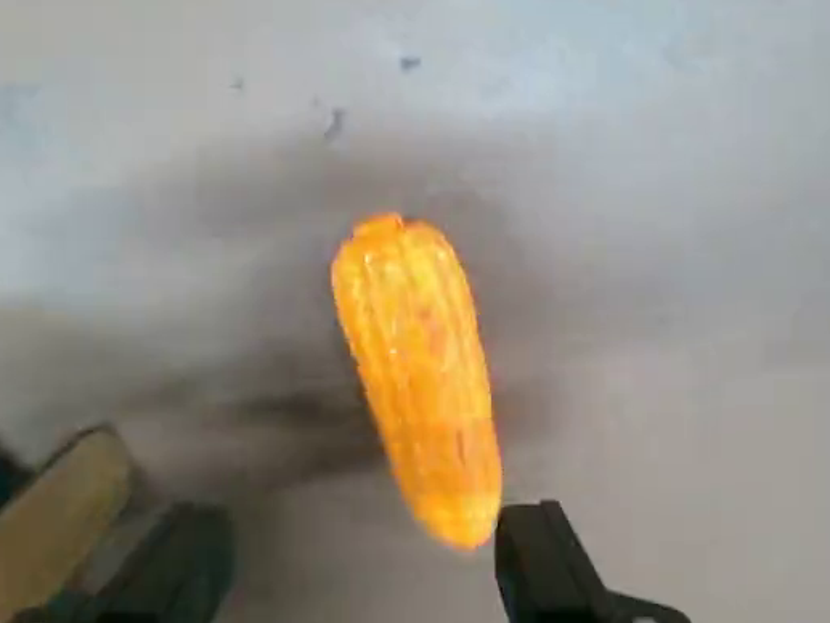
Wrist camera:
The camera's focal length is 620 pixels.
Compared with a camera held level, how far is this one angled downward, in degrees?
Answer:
roughly 74°
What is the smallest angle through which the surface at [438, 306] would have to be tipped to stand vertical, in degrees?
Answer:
roughly 64°
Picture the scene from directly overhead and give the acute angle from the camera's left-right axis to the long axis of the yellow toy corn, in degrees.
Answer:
roughly 74°
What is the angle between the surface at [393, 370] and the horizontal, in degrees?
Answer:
roughly 19°
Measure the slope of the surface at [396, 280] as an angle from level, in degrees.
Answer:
roughly 9°
